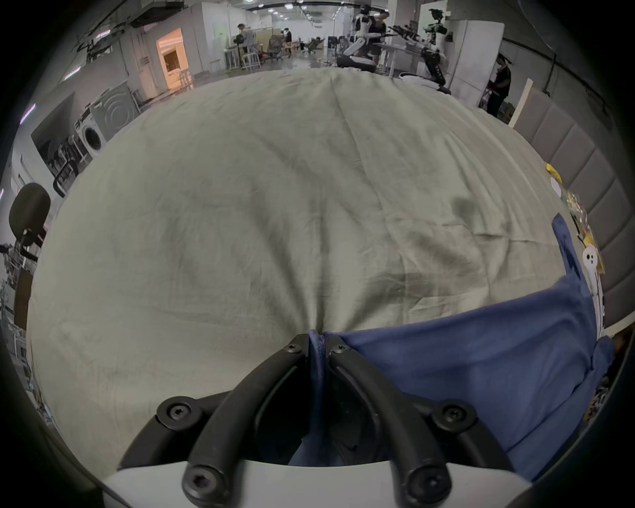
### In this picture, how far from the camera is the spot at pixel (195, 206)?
I'd say 0.128 meters.

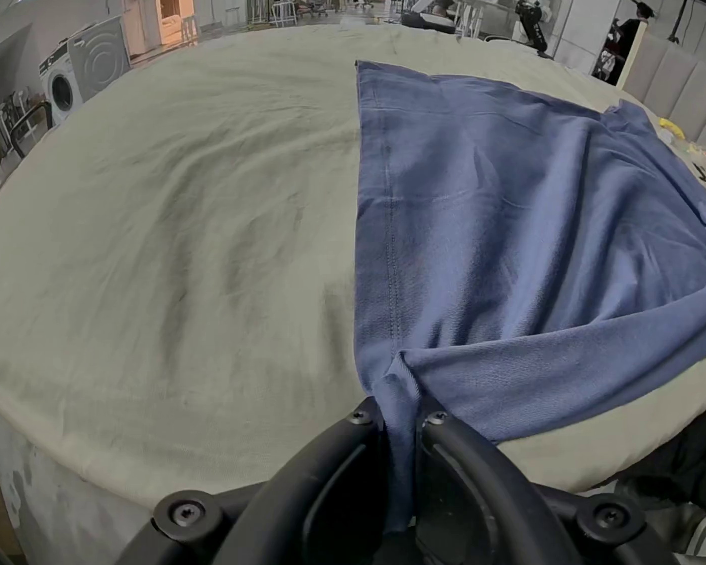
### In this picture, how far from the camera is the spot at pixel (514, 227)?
I'd say 0.159 meters.

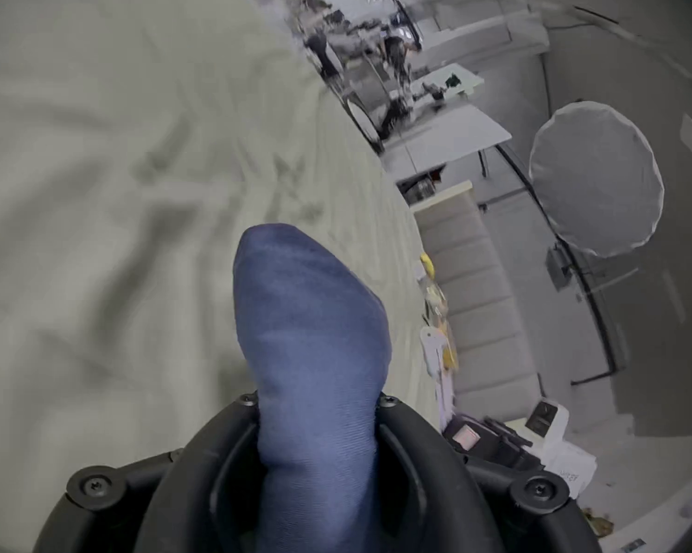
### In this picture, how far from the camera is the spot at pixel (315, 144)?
I'd say 0.501 meters.

